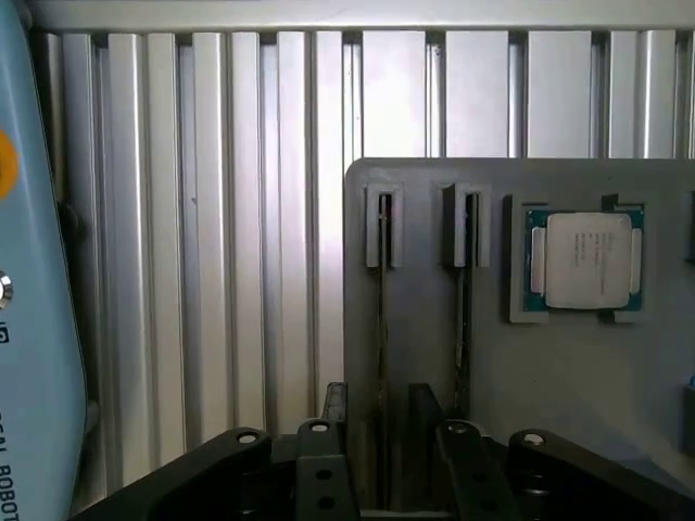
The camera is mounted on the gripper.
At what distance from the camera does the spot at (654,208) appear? Roughly 18.8cm
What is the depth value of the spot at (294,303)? Roughly 20.5cm
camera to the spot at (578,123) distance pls Roughly 20.2cm
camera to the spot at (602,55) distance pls Roughly 20.4cm
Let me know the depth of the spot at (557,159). Roughly 19.8cm
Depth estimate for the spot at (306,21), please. Roughly 19.9cm
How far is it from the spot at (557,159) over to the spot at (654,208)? Roughly 4.7cm
